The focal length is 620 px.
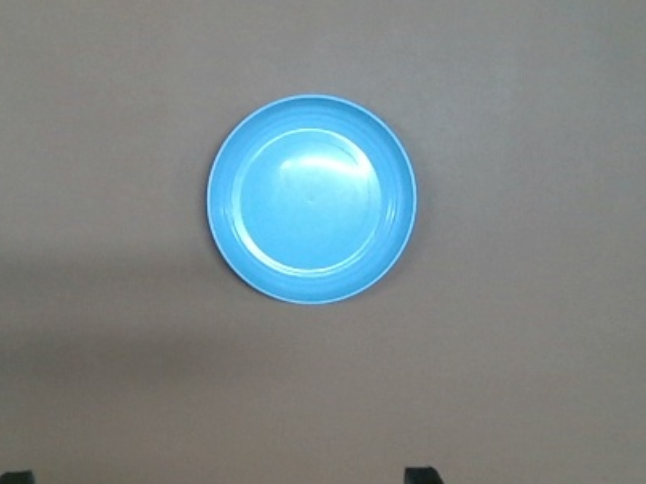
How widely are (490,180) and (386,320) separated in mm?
171

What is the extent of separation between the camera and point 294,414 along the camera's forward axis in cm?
62.9

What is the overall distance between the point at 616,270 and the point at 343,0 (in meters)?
0.38

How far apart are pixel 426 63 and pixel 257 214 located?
21.7 centimetres

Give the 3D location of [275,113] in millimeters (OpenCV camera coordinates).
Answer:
(-45, -120, 583)

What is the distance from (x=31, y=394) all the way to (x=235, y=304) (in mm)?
228

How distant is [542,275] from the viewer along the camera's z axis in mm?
639

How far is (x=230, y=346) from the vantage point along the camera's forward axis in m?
0.62

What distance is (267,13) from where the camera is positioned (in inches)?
23.26

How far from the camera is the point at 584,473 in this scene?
2.173 ft

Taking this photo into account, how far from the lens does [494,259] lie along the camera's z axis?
0.63 metres

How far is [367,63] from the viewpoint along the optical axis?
604 mm

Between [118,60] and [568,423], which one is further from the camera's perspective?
[568,423]

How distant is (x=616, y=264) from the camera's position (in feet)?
2.11

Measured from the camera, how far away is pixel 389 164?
603 millimetres

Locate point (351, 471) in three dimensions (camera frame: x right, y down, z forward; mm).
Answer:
(28, 236, 640)

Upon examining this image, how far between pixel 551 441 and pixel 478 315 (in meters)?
0.15

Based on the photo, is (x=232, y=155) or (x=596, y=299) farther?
(x=596, y=299)

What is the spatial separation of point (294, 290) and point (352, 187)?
114 mm

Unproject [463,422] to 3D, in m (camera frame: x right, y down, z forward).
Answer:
(0.142, 0.184, 0.647)

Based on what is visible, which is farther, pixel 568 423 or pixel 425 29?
pixel 568 423
